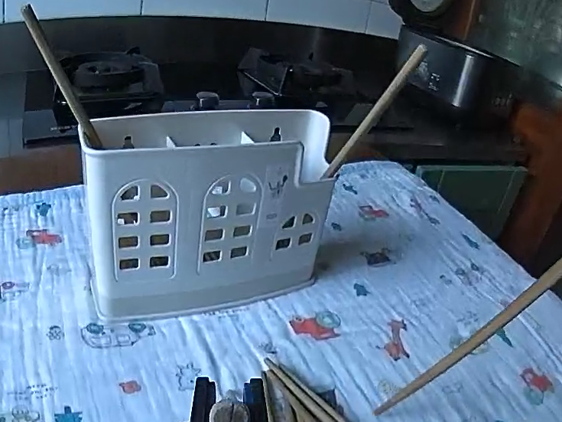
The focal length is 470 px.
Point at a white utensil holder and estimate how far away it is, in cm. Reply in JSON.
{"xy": [206, 208], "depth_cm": 32.2}
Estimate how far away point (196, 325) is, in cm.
36.7
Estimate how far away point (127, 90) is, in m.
0.81
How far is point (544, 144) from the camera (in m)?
0.95
